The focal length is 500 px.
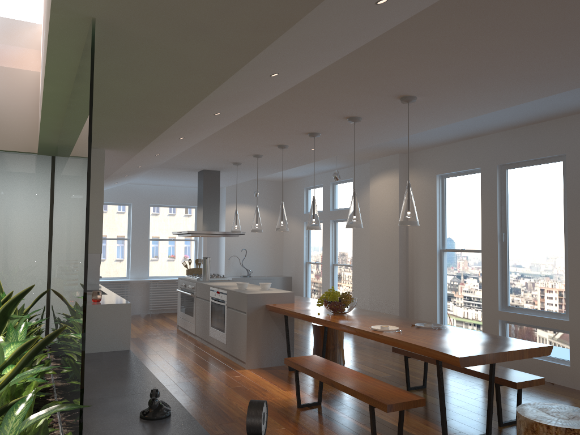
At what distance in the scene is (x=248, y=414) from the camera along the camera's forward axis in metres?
1.41

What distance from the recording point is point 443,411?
344 centimetres

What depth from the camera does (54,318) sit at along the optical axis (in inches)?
150

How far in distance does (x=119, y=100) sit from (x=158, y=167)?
181 inches

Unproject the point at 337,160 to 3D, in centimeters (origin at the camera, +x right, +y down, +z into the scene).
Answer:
(75, -89, 786)

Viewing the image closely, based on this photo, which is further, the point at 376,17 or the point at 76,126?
the point at 76,126

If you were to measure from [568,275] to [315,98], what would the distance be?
3.23 m

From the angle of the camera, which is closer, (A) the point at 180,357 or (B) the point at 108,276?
(A) the point at 180,357

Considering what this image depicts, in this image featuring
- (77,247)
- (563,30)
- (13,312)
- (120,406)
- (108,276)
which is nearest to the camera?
(77,247)

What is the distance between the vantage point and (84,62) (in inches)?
86.9

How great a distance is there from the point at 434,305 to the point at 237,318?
2655mm

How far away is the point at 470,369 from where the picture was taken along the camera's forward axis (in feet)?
13.4

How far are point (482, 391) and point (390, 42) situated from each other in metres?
3.54

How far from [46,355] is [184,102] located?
75.4 inches

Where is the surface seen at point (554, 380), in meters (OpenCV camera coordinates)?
(2.69, 1.66, 5.11)

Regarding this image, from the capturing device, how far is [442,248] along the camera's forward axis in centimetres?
668

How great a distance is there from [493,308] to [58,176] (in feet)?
15.7

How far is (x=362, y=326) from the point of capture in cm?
421

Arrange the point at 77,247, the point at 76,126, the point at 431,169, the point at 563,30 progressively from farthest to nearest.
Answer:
the point at 431,169
the point at 563,30
the point at 76,126
the point at 77,247

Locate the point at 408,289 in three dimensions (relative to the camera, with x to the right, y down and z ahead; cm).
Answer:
(168, 102, 711)

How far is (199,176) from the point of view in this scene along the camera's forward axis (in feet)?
25.9

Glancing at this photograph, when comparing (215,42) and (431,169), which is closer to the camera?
(215,42)

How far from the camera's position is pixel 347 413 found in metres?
4.13
